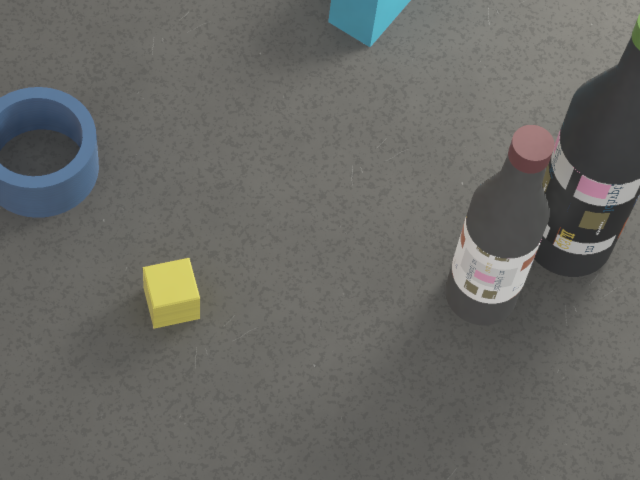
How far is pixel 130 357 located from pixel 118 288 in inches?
2.47

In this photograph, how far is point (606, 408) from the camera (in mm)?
1297

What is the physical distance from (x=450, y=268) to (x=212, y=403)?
22.2 cm

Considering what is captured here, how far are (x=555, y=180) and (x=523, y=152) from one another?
136 mm

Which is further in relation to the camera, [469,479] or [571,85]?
[571,85]

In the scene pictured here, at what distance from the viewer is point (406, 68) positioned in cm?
144.4

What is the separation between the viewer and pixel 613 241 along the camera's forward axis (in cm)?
131.9

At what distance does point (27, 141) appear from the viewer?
4.523 ft

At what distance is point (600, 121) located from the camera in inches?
46.46

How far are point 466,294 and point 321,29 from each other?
308mm

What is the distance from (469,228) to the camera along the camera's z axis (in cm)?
122.8

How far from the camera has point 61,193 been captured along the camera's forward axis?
1.321m

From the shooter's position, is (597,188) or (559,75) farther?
(559,75)

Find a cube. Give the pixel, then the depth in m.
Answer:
[171,293], 1.276 m

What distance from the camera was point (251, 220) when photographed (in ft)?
4.453

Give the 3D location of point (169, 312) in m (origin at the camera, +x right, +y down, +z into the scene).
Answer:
(-0.119, 0.057, 1.283)

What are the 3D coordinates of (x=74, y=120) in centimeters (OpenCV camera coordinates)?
(-20.4, -9.9, 135.0)

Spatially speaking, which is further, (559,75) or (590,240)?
(559,75)
